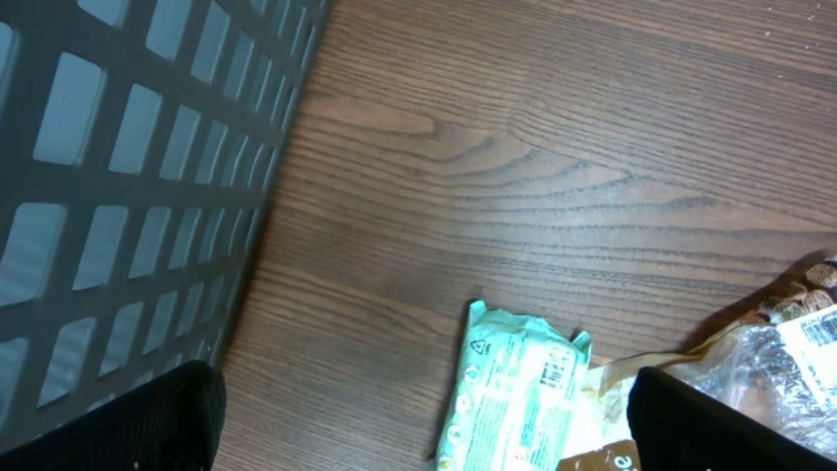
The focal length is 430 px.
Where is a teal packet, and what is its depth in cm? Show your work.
Pixel: (521, 364)
Edge pixels: (457, 384), (570, 411)
Span in pixels = √((570 − 457)² + (411 − 384)²) = 116 px
Physical span ≈ 6.9 cm
Distance from the camera = focal length × physical span ÷ span in pixels = 430 × 6.9 ÷ 116 = 25.6 cm
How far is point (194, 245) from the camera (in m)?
0.205
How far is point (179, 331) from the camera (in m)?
0.217
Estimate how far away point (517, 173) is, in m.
0.278
